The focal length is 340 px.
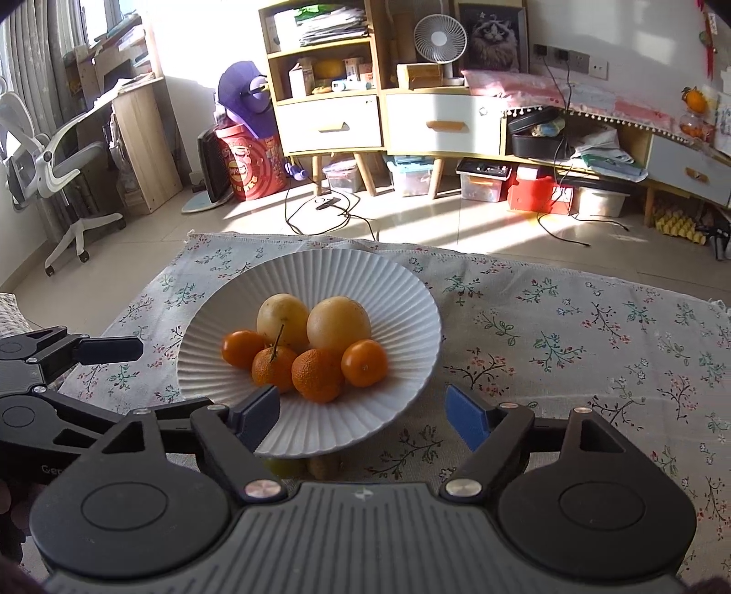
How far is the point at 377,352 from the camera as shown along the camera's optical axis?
0.168m

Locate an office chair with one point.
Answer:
[50, 160]

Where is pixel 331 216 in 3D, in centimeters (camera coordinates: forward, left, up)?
(87.5, 8.4, 24.9)

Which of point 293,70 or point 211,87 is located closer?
point 293,70

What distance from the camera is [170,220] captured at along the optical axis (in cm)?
105.8

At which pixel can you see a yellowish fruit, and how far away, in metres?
(283, 466), 0.152 metres

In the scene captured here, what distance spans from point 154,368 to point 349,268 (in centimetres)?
16.6

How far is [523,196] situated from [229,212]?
0.871 meters

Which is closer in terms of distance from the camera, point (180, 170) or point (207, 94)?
point (207, 94)

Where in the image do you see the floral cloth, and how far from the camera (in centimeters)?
(571, 347), 19.4 centimeters

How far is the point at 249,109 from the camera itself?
0.812 metres

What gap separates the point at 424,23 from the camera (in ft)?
1.976

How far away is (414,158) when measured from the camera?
0.825 metres

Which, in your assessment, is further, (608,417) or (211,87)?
(211,87)

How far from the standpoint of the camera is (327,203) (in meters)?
0.923

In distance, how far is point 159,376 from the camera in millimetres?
212

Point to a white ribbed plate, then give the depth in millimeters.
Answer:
(411,302), 208 millimeters

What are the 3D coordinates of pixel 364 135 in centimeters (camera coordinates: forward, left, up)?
(78.8, -0.5, 44.6)

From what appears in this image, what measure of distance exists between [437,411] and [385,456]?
37 millimetres

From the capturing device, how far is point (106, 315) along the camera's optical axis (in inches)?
28.22

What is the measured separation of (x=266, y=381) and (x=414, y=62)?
2.824ft
